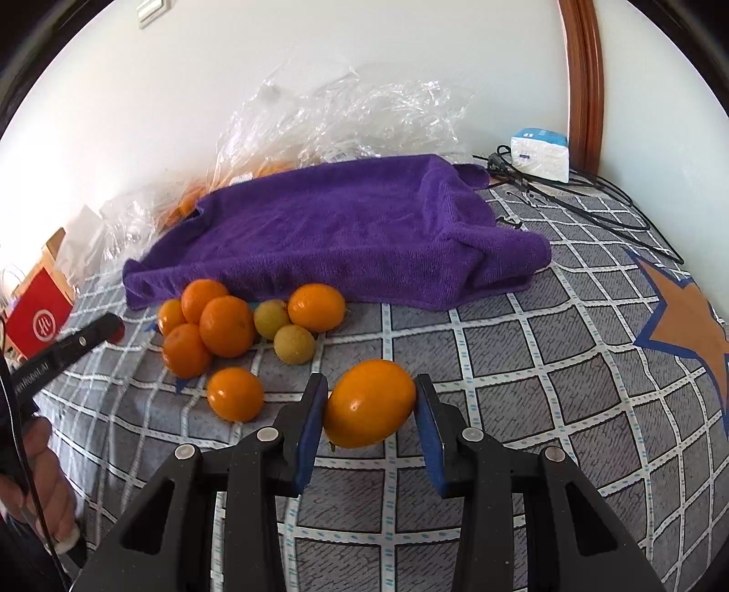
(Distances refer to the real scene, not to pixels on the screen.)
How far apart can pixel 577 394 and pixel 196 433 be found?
0.216 m

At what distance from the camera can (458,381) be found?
0.140 meters

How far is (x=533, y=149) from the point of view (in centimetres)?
29.6

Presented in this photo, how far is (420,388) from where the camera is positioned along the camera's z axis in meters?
0.103

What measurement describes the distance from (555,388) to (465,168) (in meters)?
0.272

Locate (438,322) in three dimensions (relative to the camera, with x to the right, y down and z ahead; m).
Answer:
(0.042, 0.007, 0.169)

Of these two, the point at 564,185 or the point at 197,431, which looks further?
the point at 564,185

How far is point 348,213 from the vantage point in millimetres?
277

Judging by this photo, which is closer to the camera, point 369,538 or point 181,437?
point 369,538

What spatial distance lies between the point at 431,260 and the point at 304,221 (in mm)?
172

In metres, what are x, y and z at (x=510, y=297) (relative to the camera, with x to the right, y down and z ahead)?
(0.093, -0.009, 0.171)

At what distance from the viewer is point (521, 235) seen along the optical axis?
149mm

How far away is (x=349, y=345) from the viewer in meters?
0.168

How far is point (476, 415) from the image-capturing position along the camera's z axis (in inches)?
4.91

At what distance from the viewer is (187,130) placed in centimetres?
39.5

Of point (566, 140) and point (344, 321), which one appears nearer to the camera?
point (344, 321)

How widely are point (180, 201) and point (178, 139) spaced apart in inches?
7.00

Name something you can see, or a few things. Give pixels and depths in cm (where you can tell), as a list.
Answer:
- purple towel [346,228]: 25.6 cm
- red paper bag [38,319]
